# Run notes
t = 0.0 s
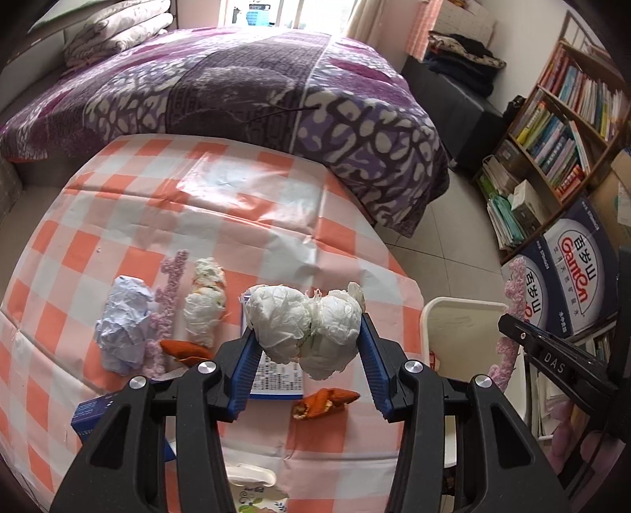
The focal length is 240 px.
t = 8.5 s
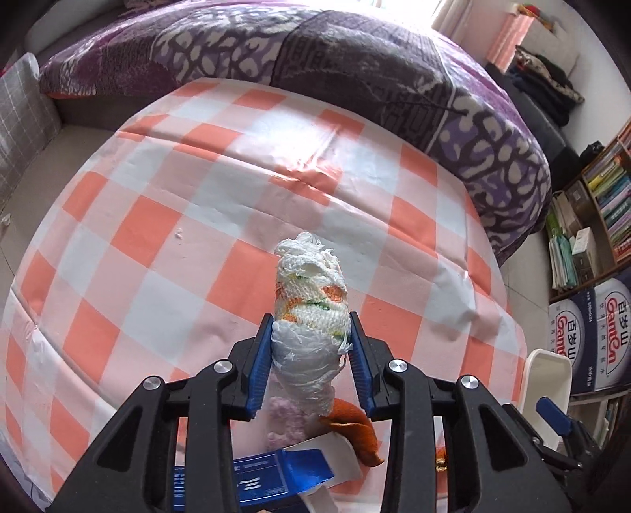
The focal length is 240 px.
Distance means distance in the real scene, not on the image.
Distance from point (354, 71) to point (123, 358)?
16.6 inches.
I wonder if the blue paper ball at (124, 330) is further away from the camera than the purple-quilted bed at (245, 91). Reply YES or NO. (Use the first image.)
NO.
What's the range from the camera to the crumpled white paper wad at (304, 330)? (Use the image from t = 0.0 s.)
4.0 inches.
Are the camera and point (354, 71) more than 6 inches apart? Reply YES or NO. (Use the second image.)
YES.
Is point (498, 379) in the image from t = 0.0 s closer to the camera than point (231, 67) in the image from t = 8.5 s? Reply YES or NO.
YES.
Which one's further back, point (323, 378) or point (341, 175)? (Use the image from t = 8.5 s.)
Point (341, 175).
